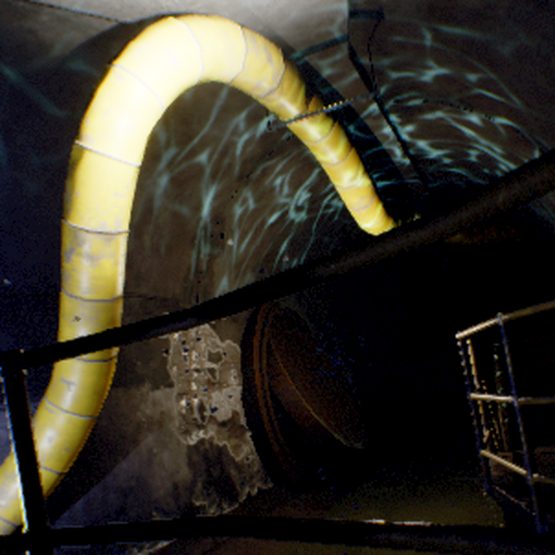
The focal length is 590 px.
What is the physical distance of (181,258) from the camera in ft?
22.2

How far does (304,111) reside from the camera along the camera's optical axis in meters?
5.47

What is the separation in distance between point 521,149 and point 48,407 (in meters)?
5.21

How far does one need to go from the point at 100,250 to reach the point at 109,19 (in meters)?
1.61

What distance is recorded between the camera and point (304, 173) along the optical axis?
783 centimetres

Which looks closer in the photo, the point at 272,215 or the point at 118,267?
the point at 118,267

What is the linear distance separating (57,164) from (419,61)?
3245 millimetres

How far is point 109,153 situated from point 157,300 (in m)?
2.62

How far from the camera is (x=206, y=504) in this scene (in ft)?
21.1

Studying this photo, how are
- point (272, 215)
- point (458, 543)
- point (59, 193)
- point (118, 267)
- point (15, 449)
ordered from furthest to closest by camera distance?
1. point (272, 215)
2. point (59, 193)
3. point (118, 267)
4. point (15, 449)
5. point (458, 543)

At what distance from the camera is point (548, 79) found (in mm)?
4549

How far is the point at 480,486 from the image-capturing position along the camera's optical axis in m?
8.74

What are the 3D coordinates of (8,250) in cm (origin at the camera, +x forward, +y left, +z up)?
(522, 224, 16)

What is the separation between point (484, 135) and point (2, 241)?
4.96 meters

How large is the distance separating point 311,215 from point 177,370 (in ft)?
11.5

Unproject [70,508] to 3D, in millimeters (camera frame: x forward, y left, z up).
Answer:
(5075, 1812, -2063)

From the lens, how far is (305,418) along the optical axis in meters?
7.84

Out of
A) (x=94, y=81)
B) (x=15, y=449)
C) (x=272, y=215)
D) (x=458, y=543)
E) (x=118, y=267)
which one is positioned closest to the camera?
(x=458, y=543)

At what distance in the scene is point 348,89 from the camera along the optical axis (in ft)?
19.4

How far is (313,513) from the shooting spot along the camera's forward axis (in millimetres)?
7721

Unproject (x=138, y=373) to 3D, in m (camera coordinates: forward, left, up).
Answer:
(5.94, 1.38, -1.02)

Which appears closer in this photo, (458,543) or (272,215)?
(458,543)
